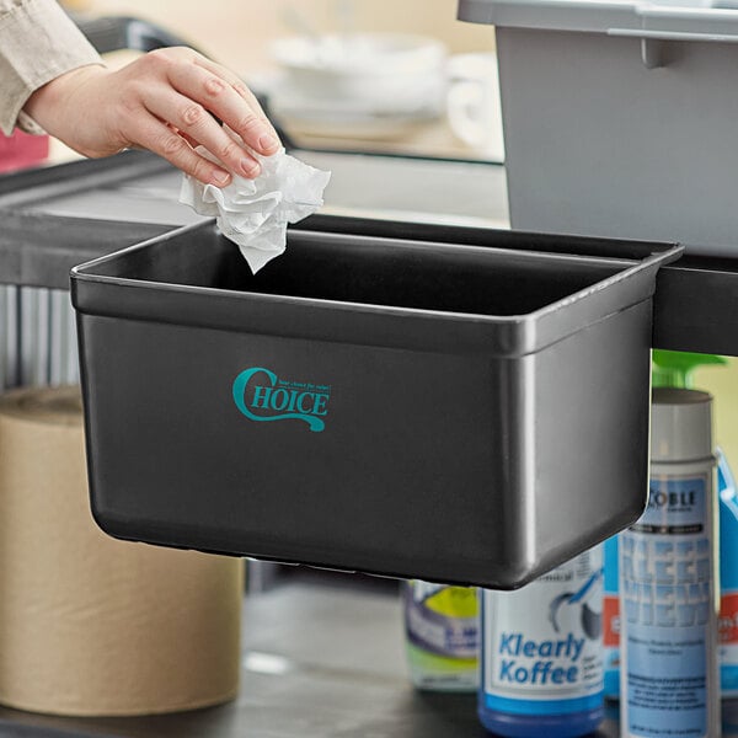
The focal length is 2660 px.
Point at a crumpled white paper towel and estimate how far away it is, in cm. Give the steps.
Position in the image: (260, 203)
Edges: (196, 212), (325, 187)
Apparent span = √((325 - 196)² + (212 - 187)²) = 131 px
True span ≈ 8.4 cm
Distance from the camera = focal length · true span / apparent span = 2660 · 8.4 / 131 = 170.6 cm
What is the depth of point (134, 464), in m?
1.701
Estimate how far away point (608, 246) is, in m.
1.733
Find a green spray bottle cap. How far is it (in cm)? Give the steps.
Position in the image: (678, 367)
Edges: (652, 373), (725, 359)
Apparent span = √((725 - 652)² + (373 - 359)²) = 74 px
True span ≈ 5.4 cm
Distance from the camera = focal length · true span / apparent span = 2660 · 5.4 / 74 = 194.1 cm
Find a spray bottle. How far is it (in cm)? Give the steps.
Position in the image: (728, 541)
Edges: (696, 354), (723, 696)
Apparent span = √((723 - 696)² + (696 - 354)²) = 343 px
True span ≈ 25.6 cm
Distance from the camera = focal length · true span / apparent span = 2660 · 25.6 / 343 = 198.5 cm
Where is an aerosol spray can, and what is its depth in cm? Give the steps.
Position in the image: (672, 582)
Edges: (662, 737), (682, 390)
Apparent span = √((682 - 662)² + (737 - 390)²) = 348 px
True span ≈ 24.9 cm
Distance from the camera = focal length · true span / apparent span = 2660 · 24.9 / 348 = 190.3 cm
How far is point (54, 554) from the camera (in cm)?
204.5
